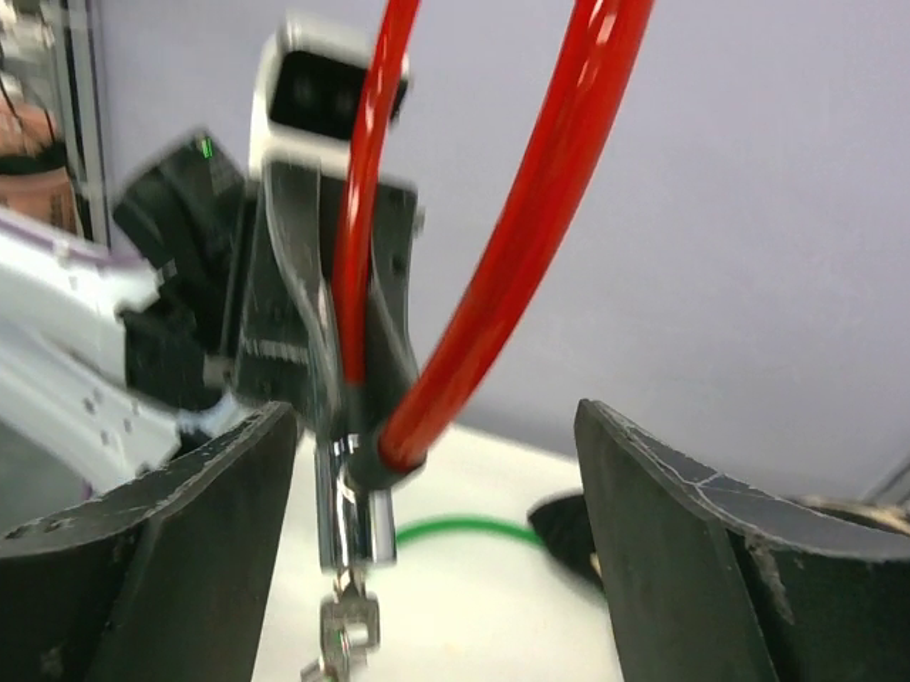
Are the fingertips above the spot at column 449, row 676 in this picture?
yes

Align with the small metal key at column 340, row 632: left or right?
left

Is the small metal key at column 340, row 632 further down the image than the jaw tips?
yes

